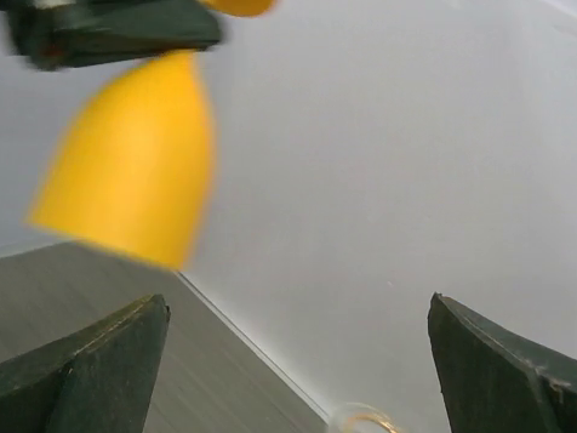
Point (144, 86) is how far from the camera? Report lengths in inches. 9.4 inches
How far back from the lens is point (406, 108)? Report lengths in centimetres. 55.4 centimetres
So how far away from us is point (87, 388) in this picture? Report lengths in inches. 3.8 inches
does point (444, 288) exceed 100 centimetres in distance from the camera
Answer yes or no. no
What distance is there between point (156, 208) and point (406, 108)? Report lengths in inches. 15.8 inches
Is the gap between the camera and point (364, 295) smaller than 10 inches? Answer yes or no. no
